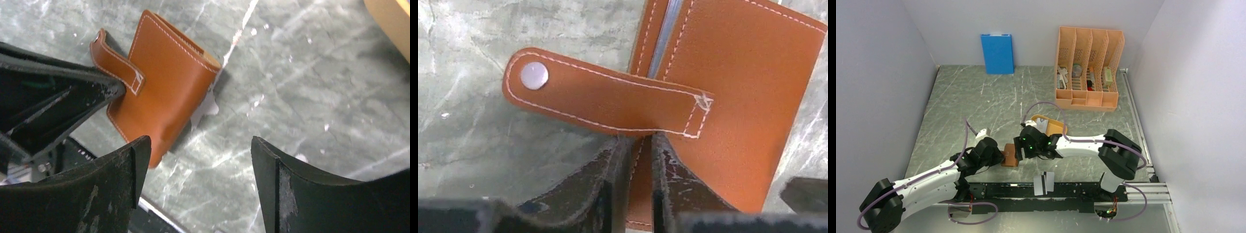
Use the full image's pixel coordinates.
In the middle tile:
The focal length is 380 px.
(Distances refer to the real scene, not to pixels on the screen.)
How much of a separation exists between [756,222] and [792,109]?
0.461 ft

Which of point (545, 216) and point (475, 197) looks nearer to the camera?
point (545, 216)

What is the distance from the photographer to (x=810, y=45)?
0.149m

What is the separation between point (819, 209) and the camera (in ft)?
0.460

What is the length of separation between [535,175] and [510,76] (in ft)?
0.143

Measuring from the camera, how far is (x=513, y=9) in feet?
0.430

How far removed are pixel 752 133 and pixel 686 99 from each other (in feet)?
0.116

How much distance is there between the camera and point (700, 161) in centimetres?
15.8

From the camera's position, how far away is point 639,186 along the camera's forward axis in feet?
0.509

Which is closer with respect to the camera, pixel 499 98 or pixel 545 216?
pixel 545 216

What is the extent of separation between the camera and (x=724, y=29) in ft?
0.458

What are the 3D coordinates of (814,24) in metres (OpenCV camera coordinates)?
(0.078, -0.037, 0.147)

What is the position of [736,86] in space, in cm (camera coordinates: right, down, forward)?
(4.6, -1.2, 14.9)

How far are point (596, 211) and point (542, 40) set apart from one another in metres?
0.080

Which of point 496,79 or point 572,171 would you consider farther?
point 572,171

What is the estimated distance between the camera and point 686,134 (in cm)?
15.2

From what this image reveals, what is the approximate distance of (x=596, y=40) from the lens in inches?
5.76

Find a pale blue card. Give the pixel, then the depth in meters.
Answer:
[668,33], 0.145 meters
